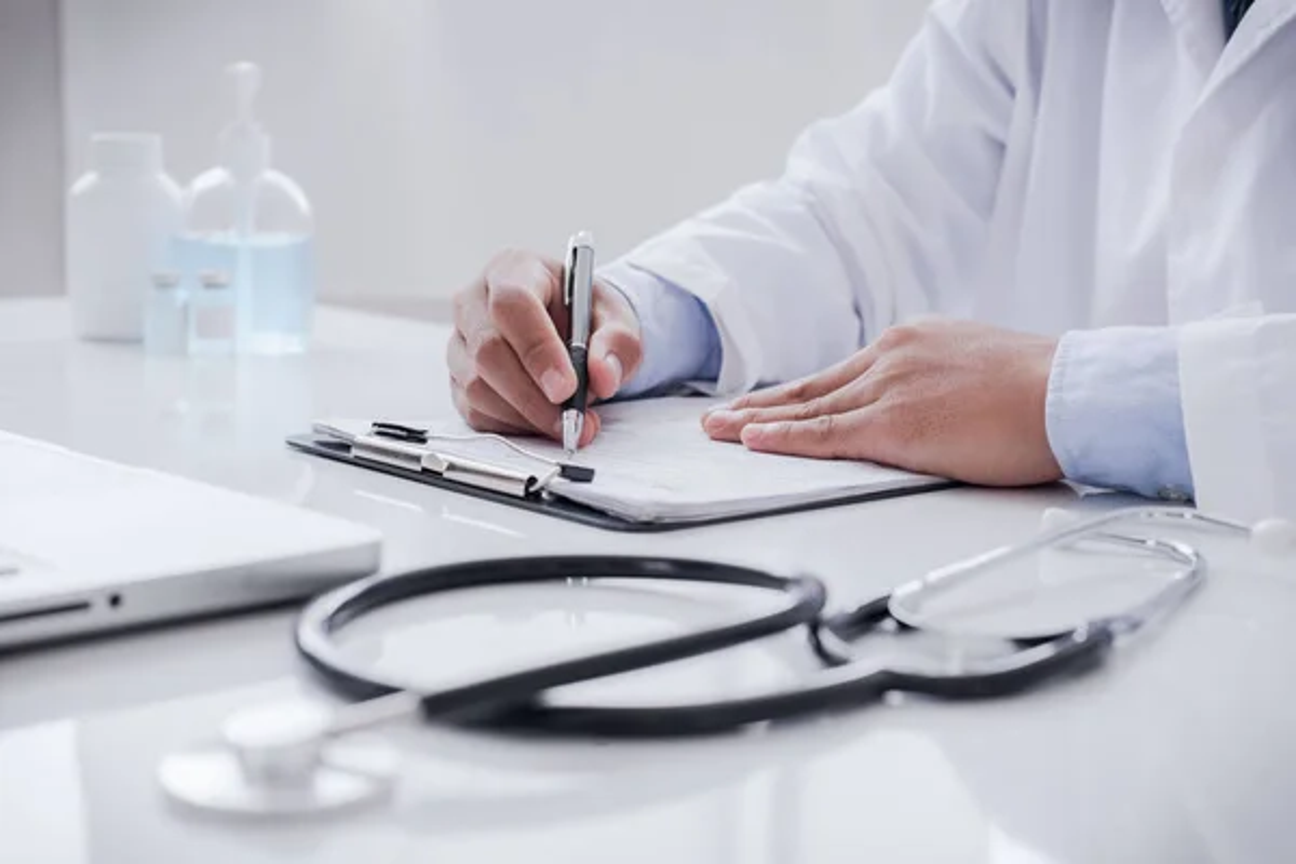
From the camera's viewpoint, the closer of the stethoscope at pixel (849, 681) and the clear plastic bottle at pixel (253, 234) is the stethoscope.
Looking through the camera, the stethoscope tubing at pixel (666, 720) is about 626 mm away.
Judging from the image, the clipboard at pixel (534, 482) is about 281 mm long.
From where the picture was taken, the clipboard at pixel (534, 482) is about 978 mm away.
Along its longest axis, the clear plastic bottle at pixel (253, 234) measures 205 mm.
